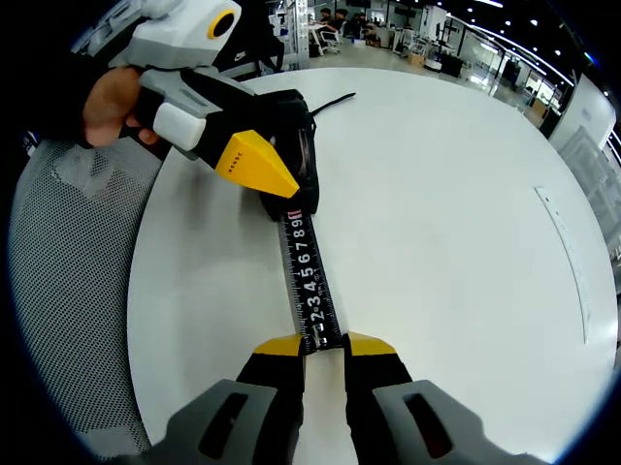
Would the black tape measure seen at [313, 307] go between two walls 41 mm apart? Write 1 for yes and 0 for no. 1
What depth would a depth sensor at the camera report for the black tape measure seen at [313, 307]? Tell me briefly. 120 mm, roughly.
